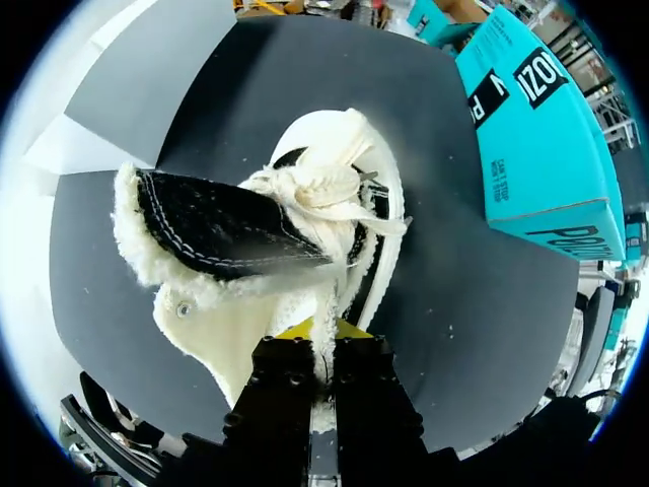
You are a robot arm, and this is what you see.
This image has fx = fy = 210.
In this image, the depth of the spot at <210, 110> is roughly 0.182 m.
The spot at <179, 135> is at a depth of 0.178 m.
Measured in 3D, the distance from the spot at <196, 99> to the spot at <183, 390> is 0.343 m.
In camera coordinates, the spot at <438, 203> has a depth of 0.189 m.
